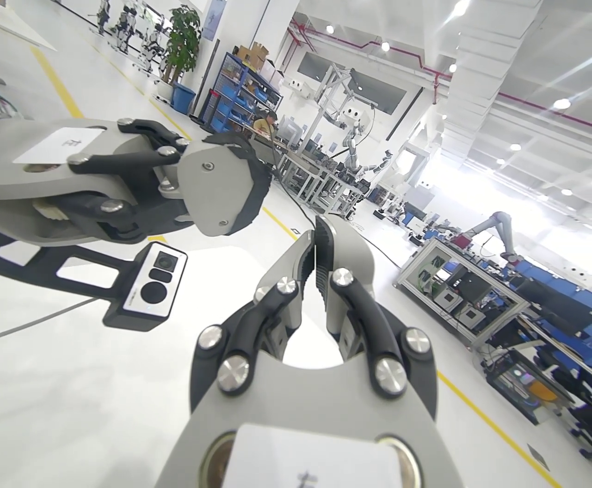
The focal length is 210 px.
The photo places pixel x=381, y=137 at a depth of 6.2 metres.
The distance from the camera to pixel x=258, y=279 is 0.6 metres.
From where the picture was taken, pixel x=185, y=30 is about 4.1 metres away.
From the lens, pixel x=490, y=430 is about 1.7 metres away.
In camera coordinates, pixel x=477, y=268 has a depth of 2.7 metres.
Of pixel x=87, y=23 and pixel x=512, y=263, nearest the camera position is pixel x=512, y=263.
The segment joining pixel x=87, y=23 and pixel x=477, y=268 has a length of 8.9 metres.
